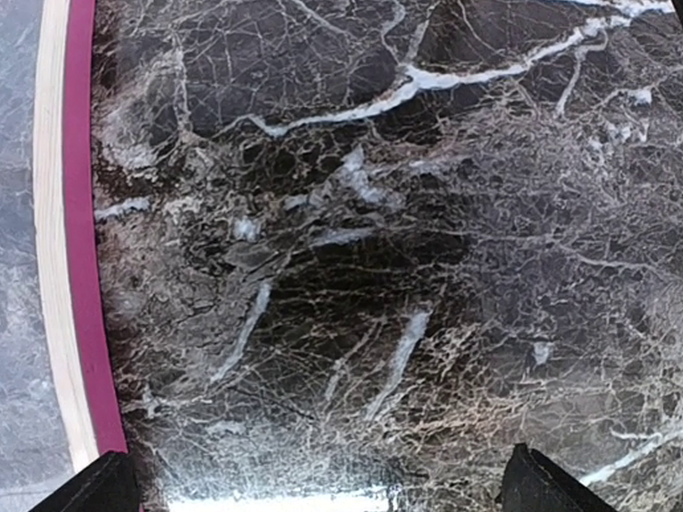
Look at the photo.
For this image, determine the depth of the surface at (125, 5). (in cm) Tell me briefly.
Roughly 15.8 centimeters.
Estimate the camera's range to the surface at (273, 91). (in cm) Tell me briefly.
Around 15.3 centimeters.
Depth to the surface at (72, 381), please. (in cm) Tell me briefly.
Around 13.8 centimeters.
what depth is the surface at (679, 279) at
(in cm) Tell me briefly.
Roughly 14.1 centimeters from the viewpoint.
how far is it the surface at (367, 85) to the surface at (302, 162)
(in cm) Answer in a sentence.
It comes to 3.5 centimeters.
how far the surface at (72, 381) from the surface at (679, 279)
(in cm) Tell me briefly.
roughly 22.9 centimeters
distance from camera to the surface at (278, 11)? (in cm) Tell me briefly.
15.3 centimeters from the camera.
